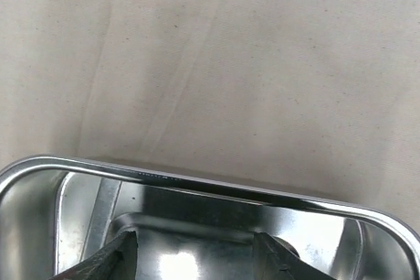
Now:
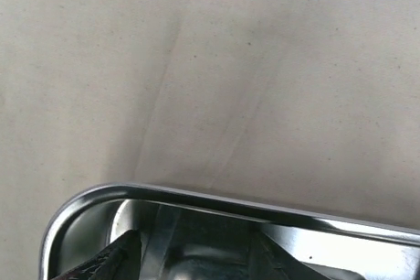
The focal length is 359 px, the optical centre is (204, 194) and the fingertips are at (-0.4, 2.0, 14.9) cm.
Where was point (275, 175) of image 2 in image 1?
[205, 149]
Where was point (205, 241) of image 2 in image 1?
[152, 211]
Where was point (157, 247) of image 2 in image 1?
[101, 214]
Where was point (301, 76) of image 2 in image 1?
[225, 56]
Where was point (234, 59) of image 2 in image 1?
[162, 40]
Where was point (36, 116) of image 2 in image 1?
out of view
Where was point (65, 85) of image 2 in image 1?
[9, 67]
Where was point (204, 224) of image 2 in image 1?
[150, 196]
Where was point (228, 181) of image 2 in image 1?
[163, 155]
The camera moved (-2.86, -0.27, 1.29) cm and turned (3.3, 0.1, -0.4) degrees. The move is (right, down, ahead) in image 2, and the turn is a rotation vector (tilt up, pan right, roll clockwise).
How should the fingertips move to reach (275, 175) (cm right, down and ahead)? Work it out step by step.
In image 1: (205, 149)
Lens distortion: small
With the camera's turn undone = (205, 149) rotated by (-3.3, -0.1, 0.4) degrees = (205, 170)
Disparity in x = 205 − 275 = -70 px
Pixels from centre = 205 − 204 = 1 px
Depth = (focal length × move right − pixels from centre × move ahead) / disparity = (359 × (-2.86) − 1 × 1.29) / (-70) = (-1026.74 − 1.29) / (-70) = -1028.03 / (-70) = 14.7 cm
Right of the camera = (x − centre x) × depth / focal length = (275 − 204) × 14.7 / 359 = 2.9 cm
Down from the camera = (y − centre y) × depth / focal length = (175 − 194) × 14.7 / 359 = -0.8 cm
From the fingertips = (right, down, depth) − fingertips = (2.9, -0.8, 14.7) − (-0.4, 2.0, 14.9) = (3.3, -2.8, -0.2) cm
Between the fingers? no
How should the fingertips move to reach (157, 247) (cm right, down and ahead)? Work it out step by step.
In image 1: (101, 214)
Lens distortion: small
With the camera's turn undone = (101, 214) rotated by (-3.3, -0.1, 0.4) degrees = (100, 234)
Disparity in x = 100 − 157 = -57 px
Pixels from centre = 100 − 204 = -104 px
Depth = (focal length × move right − pixels from centre × move ahead) / disparity = (359 × (-2.86) − (-104) × 1.29) / (-57) = (-1026.74 − (-134.16)) / (-57) = -892.58 / (-57) = 15.7 cm
Right of the camera = (x − centre x) × depth / focal length = (157 − 204) × 15.7 / 359 = -2.1 cm
Down from the camera = (y − centre y) × depth / focal length = (247 − 194) × 15.7 / 359 = 2.3 cm
From the fingertips = (right, down, depth) − fingertips = (-2.1, 2.3, 15.7) − (-0.4, 2.0, 14.9) = (-1.7, 0.3, 0.8) cm
Between the fingers? yes
